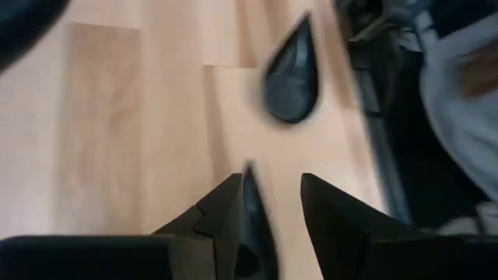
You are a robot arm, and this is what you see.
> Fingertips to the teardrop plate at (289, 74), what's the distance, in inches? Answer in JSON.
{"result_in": 4.7}
